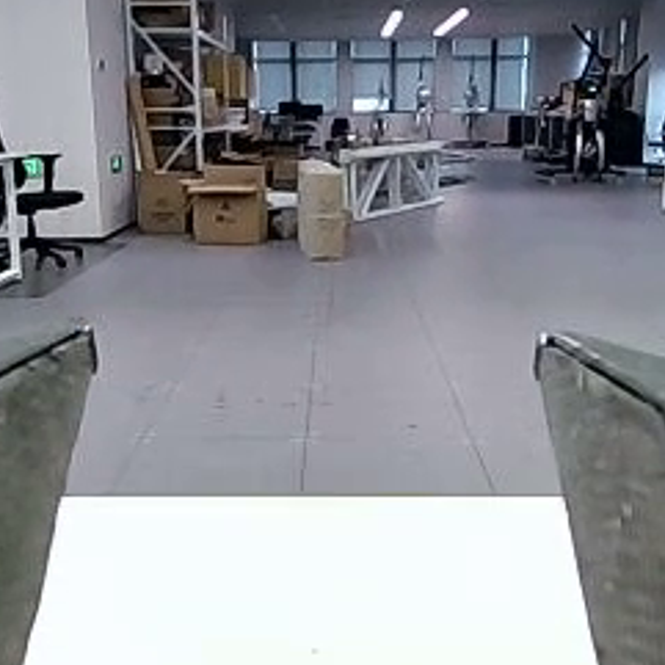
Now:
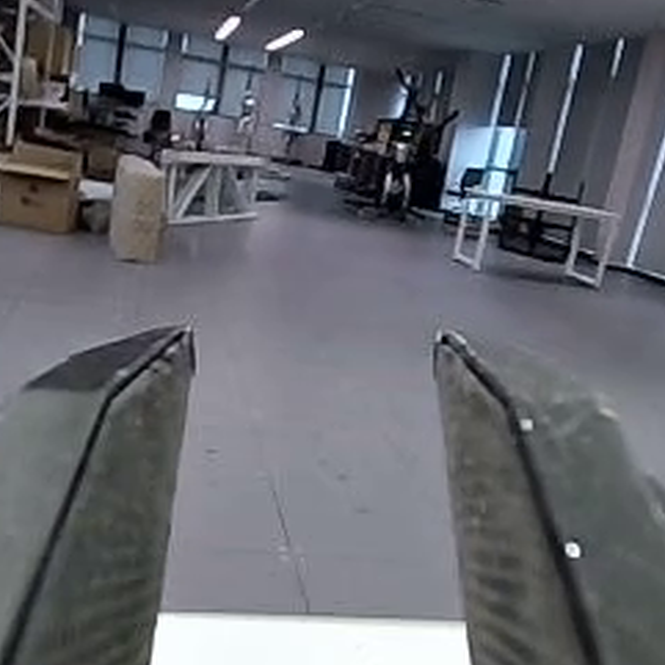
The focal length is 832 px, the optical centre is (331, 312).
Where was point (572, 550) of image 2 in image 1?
on the gripper
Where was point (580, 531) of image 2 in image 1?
on the gripper
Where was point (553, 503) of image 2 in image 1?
on the gripper
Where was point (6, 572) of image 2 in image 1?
on the gripper
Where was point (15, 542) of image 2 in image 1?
on the gripper
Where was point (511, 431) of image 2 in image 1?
on the gripper
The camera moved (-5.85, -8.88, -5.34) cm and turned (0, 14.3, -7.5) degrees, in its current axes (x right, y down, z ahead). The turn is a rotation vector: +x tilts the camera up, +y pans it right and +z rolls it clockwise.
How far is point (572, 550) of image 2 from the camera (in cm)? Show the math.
Match in image 1: it moves with the camera, so can't triangulate
Depth ≈ 6.2 cm
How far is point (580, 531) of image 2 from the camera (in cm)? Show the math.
Match in image 1: it moves with the camera, so can't triangulate
Depth ≈ 6.3 cm
